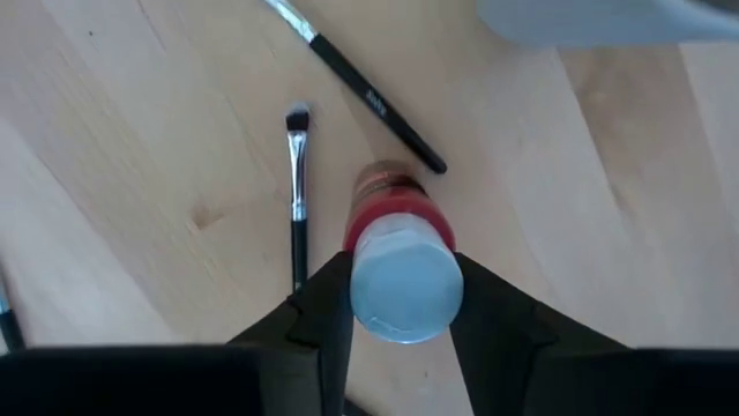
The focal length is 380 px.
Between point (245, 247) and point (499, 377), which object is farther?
point (245, 247)

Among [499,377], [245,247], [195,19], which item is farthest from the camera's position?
[245,247]

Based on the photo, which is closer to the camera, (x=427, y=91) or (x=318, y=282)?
(x=318, y=282)

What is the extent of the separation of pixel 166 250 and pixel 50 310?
0.249 feet

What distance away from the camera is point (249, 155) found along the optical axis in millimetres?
176

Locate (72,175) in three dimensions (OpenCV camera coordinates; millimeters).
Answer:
(-142, -14, 179)

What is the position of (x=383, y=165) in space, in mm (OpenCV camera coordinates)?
(8, -18, 177)

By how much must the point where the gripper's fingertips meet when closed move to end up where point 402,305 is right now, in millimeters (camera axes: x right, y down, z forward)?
(-3, 5, -22)

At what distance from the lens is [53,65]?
165mm

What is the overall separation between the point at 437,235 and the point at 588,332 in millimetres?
40

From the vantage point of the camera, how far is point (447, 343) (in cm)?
20.3

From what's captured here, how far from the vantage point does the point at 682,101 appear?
0.169 meters

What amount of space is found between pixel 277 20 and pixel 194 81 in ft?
0.152

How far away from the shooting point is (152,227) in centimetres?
18.5

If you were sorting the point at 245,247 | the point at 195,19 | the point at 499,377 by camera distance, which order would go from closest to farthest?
the point at 499,377
the point at 195,19
the point at 245,247

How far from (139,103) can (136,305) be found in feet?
0.344

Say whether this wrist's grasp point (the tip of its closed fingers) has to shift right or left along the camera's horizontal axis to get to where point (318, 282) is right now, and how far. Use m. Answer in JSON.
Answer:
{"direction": "left", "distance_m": 0.022}

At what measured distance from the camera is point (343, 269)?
90 mm

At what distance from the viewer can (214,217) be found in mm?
184

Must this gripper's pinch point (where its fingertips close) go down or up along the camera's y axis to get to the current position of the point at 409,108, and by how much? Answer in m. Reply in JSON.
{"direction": "up", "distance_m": 0.062}

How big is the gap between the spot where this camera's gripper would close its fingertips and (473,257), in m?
0.092

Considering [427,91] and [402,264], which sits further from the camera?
[427,91]

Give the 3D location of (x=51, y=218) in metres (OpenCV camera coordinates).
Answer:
(-0.157, 0.007, 0.184)

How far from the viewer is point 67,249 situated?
18.9 cm

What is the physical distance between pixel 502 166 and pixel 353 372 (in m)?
0.136

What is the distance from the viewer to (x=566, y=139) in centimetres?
17.4

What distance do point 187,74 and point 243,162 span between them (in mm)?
45
